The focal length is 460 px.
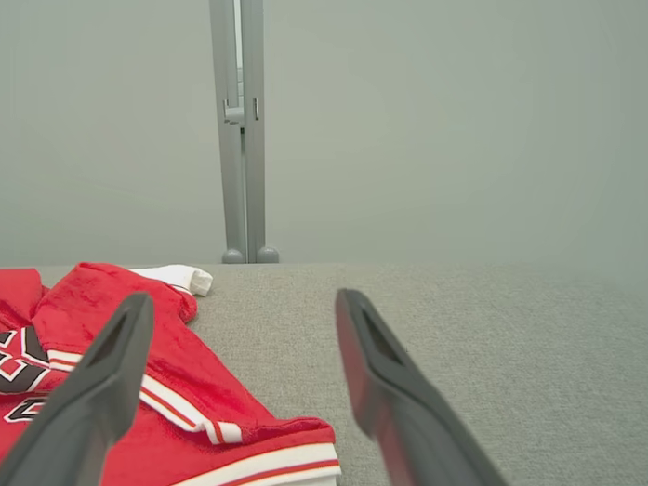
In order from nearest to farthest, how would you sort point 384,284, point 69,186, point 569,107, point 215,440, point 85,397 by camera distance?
point 85,397, point 215,440, point 384,284, point 69,186, point 569,107

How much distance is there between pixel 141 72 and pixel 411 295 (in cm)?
54.0

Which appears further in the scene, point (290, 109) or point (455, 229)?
point (455, 229)

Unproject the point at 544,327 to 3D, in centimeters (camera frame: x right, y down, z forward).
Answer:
(18.5, 7.3, 43.0)

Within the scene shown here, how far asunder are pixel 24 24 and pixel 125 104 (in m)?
0.190

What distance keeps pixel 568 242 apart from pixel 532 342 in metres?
0.590

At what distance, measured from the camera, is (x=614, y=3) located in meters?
0.767

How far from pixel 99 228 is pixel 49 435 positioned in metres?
0.813

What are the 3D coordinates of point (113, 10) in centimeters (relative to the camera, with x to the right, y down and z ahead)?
(-31.3, -35.3, 65.1)

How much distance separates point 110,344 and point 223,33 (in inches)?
27.76

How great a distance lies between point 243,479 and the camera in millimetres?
242

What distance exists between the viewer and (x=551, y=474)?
0.931ft

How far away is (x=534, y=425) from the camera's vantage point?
0.319 meters

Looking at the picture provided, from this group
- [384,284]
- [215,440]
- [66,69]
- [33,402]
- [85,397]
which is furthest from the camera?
[66,69]

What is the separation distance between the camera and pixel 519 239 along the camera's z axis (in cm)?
91.1

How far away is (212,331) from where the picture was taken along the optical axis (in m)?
0.376

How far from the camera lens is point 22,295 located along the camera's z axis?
0.336 m

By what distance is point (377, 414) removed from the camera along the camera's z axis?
82 mm

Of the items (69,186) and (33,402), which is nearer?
(33,402)

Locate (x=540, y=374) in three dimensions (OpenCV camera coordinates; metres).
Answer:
(0.157, 0.099, 0.369)

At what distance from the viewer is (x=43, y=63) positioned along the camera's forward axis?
0.661 meters

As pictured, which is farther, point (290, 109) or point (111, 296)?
point (290, 109)

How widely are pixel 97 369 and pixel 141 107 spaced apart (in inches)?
28.69
